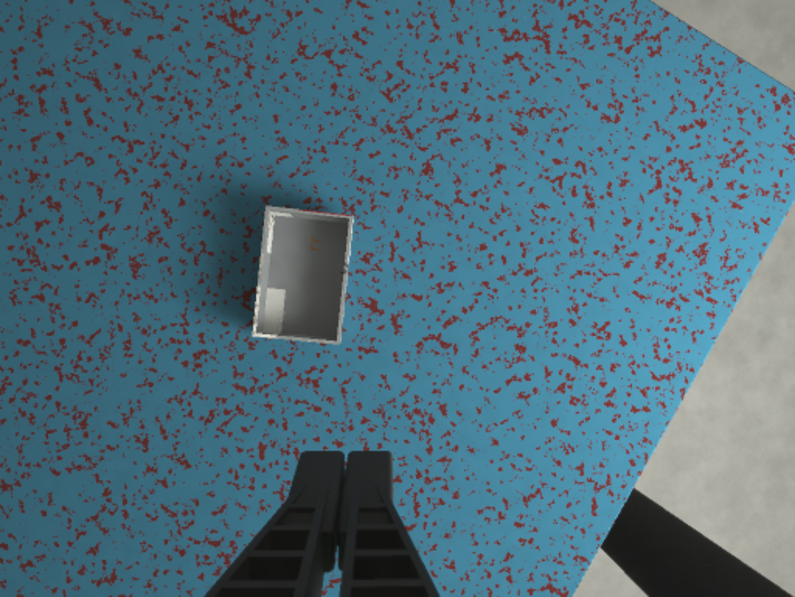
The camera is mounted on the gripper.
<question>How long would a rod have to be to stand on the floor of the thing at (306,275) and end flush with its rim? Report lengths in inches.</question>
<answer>1.0</answer>
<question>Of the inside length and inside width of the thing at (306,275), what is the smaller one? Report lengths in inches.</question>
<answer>1.9</answer>
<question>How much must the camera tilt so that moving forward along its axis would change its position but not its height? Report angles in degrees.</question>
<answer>86</answer>
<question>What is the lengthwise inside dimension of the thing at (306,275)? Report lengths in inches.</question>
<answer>2.9</answer>
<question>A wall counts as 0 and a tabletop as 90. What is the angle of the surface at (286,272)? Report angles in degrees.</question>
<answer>90</answer>
